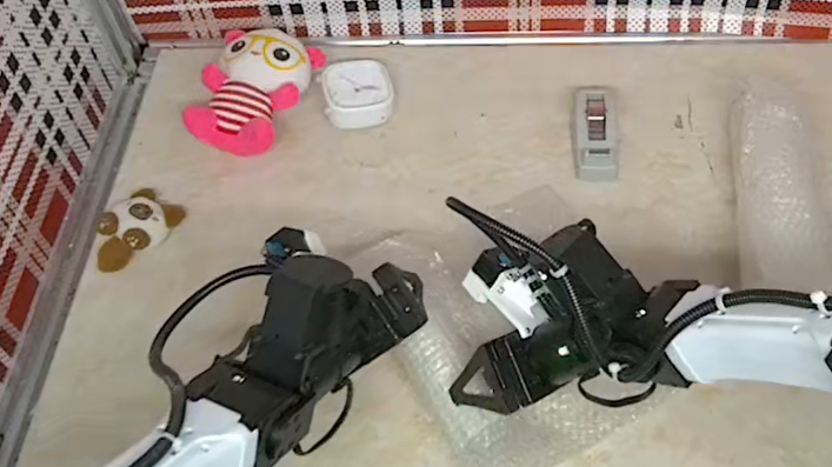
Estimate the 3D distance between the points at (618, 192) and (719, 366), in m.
0.457
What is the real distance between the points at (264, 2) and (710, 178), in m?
0.670
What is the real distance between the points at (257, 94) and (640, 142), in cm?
49.9
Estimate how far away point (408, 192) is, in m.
1.080
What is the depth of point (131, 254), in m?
1.010
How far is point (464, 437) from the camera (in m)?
0.828
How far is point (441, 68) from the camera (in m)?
1.208
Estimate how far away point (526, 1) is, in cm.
126.3
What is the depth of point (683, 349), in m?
0.659
